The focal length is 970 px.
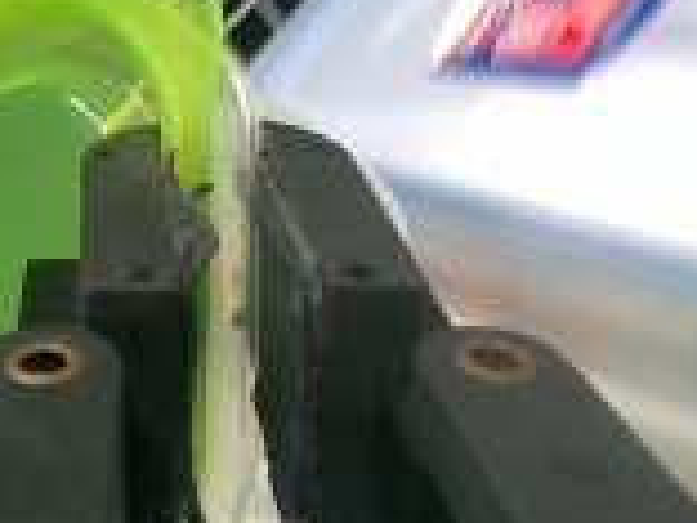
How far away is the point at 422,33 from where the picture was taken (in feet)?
0.857

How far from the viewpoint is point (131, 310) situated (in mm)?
78

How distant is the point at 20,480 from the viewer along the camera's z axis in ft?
0.197

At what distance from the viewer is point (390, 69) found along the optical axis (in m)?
0.258

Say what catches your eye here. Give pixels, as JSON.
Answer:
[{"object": "green lid", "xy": [6, 239]}]

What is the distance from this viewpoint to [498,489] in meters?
0.064

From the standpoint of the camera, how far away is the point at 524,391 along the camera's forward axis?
7.4 centimetres

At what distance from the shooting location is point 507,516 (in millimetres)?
62
